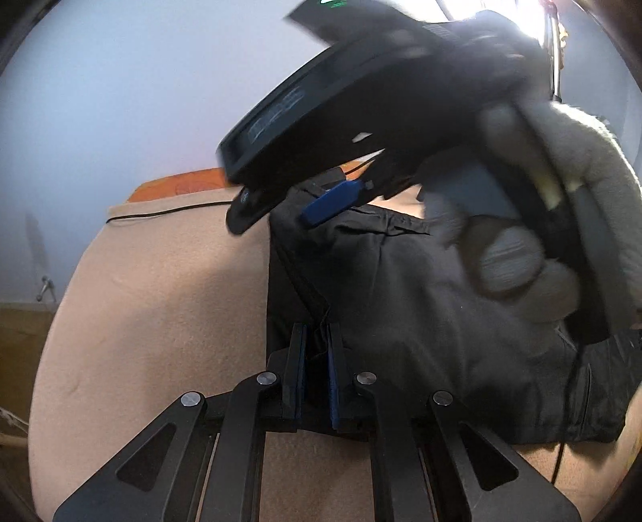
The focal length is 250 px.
<question>how far away is the point at 456,401 from the camera in this shot
Report lengths in mm. Return JSON.</question>
<answer>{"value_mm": 61}</answer>
<question>I want to know how far the point at 138,121 is from the camera. Report lengths in mm. Return JSON.</question>
<answer>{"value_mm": 260}</answer>
<question>depth from camera for the point at 399,341
Report lengths in mm. Return JSON.</question>
<answer>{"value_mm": 123}</answer>
